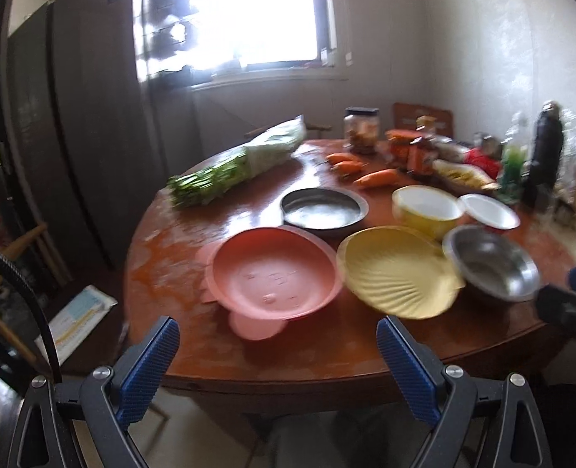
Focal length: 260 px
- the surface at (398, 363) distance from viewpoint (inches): 3
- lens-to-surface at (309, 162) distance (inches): 26
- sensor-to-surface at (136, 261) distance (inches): 13
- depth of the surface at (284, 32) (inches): 49
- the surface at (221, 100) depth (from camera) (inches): 53
